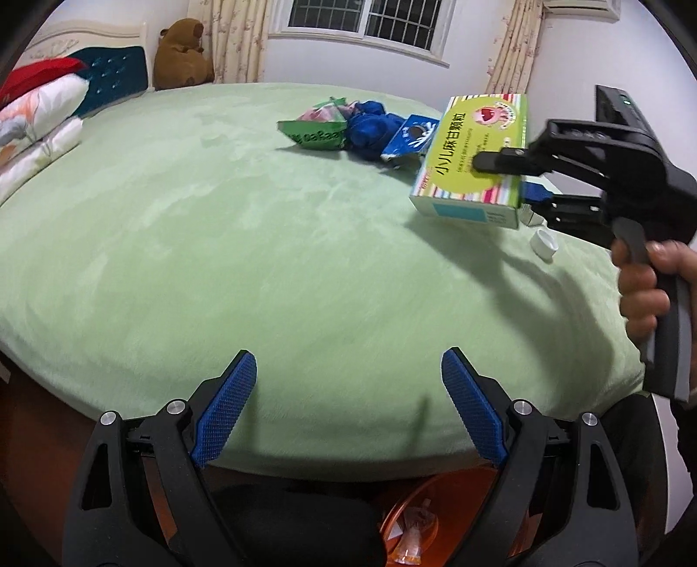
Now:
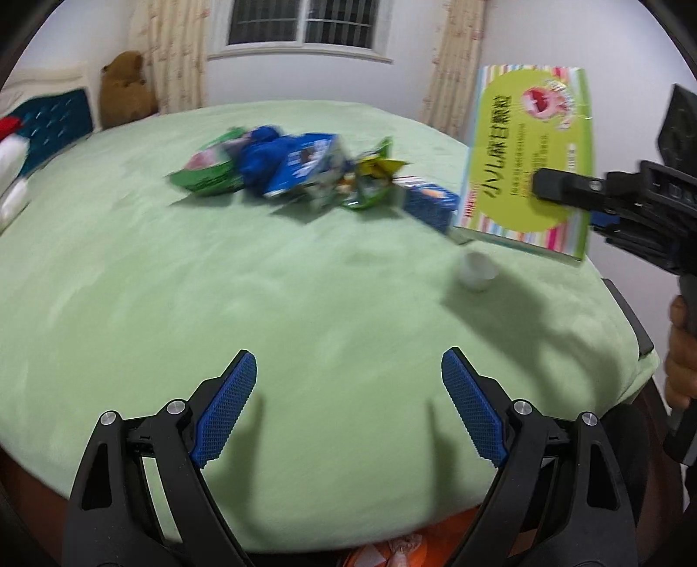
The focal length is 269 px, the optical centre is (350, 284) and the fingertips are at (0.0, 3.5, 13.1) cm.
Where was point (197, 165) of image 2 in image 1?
[316, 118]
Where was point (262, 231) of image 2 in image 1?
[380, 182]
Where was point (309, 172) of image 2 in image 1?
[421, 145]
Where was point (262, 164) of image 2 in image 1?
[376, 131]
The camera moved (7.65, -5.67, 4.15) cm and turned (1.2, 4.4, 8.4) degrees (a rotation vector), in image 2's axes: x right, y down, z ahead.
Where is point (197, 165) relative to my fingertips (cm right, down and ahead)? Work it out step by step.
In image 1: (316, 118)
Lens distortion: too large to triangulate
Depth by eye ~ 24.6 cm
Right of the camera ~ -17.3 cm
Down from the camera ~ -13.4 cm
Offset = (right, down, depth) - fingertips = (-17.3, -13.4, 24.6) - (0.0, 3.5, 13.1) = (-17.3, -16.9, 11.5) cm
Between the fingers? no
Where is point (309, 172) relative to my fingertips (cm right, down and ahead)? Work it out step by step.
In image 1: (421, 145)
Lens distortion: too large to triangulate
Depth by eye ~ 23.8 cm
Right of the camera ~ -3.9 cm
Down from the camera ~ -10.6 cm
Offset = (right, down, depth) - fingertips = (-3.9, -10.6, 23.8) - (0.0, 3.5, 13.1) = (-3.9, -14.1, 10.7) cm
Between the fingers? no
